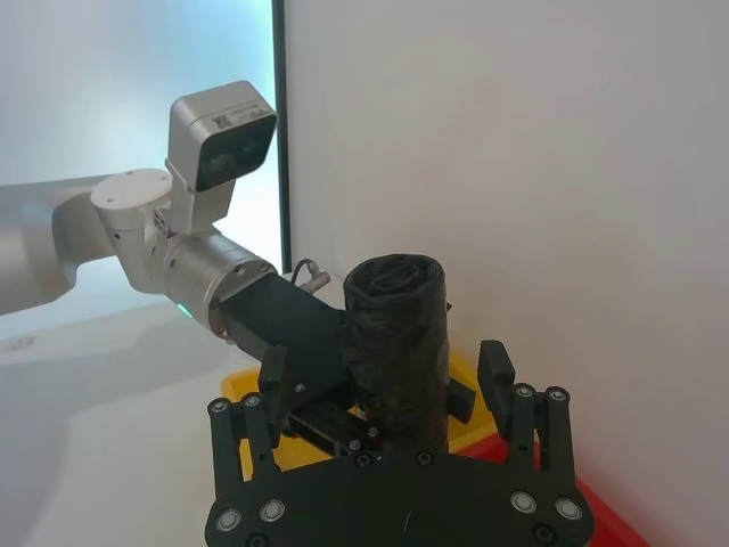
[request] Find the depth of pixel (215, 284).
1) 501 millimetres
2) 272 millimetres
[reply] 2
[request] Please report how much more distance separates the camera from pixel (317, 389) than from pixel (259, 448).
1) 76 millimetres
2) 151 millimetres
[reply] 1
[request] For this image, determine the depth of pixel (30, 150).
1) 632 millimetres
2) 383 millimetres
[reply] 1
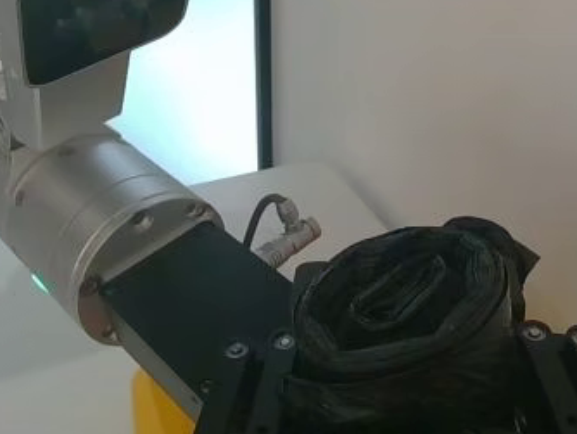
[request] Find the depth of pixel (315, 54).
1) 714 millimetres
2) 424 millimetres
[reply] 1
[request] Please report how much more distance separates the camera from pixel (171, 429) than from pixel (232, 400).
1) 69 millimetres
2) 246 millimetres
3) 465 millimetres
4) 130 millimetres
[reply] 2
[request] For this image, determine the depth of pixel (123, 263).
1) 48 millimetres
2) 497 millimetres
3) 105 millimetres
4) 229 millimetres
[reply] 4
